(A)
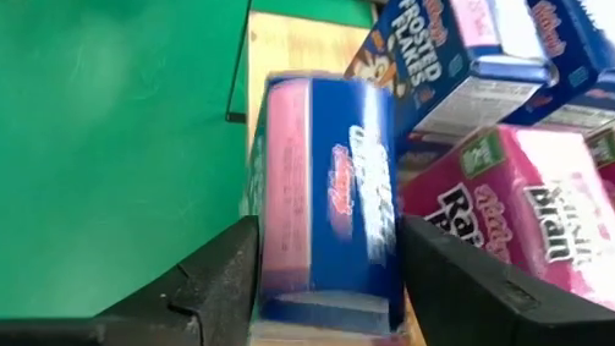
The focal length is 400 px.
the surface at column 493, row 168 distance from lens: 5.3 in
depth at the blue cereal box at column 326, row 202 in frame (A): 3.9 in
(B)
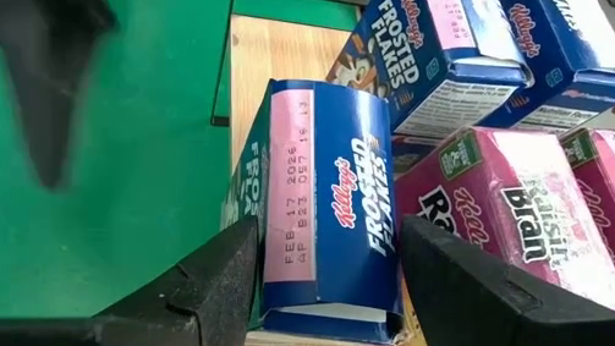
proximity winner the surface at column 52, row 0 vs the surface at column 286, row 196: The surface at column 286, row 196
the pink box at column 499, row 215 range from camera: 4.9 in
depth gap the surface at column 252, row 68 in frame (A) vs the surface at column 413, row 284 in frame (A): 6.7 in
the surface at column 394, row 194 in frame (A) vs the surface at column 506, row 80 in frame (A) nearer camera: The surface at column 394, row 194 in frame (A)
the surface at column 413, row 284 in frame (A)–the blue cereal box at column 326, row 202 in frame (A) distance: 1.1 in
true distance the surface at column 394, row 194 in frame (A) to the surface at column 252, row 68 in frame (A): 7.3 in
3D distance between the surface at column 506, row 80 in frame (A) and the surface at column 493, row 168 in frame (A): 1.6 in
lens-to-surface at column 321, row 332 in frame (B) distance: 4.1 in
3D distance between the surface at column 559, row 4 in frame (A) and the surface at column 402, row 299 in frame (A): 6.5 in
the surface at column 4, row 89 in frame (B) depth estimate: 14.1 in
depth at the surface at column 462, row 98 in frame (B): 6.4 in
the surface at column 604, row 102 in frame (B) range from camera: 7.3 in
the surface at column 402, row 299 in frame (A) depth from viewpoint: 4.0 in
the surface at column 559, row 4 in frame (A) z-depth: 7.2 in
